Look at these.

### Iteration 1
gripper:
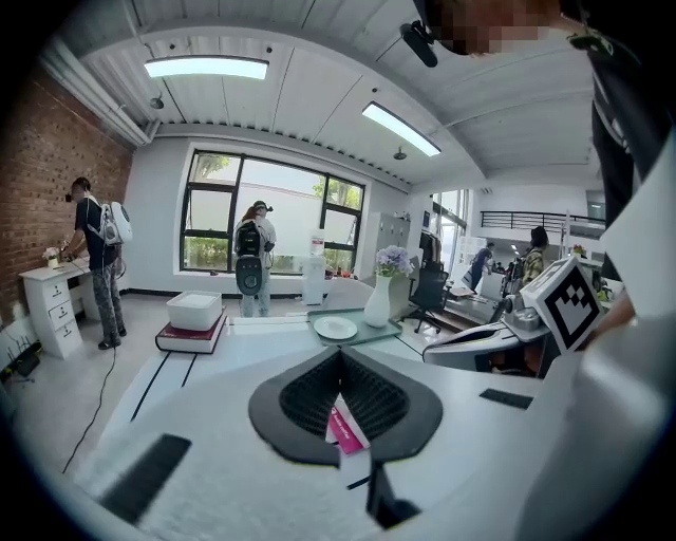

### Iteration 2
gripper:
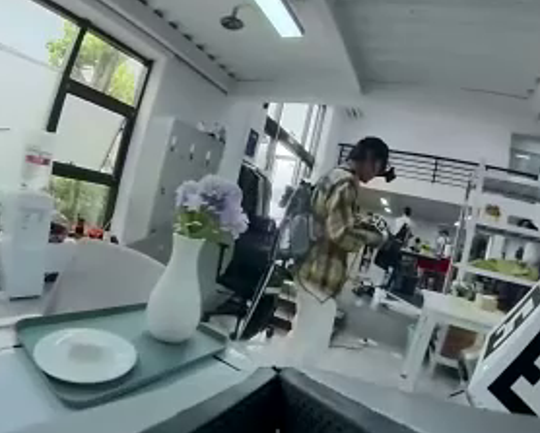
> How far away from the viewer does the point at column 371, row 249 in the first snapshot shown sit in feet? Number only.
10.7
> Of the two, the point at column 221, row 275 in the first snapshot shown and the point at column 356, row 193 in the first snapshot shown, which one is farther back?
point at column 356, row 193 in the first snapshot shown
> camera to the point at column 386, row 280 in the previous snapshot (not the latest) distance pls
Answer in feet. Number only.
1.9
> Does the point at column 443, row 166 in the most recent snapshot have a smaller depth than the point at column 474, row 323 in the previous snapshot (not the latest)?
Nope.
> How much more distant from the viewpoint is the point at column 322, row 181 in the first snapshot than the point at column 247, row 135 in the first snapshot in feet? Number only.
3.8
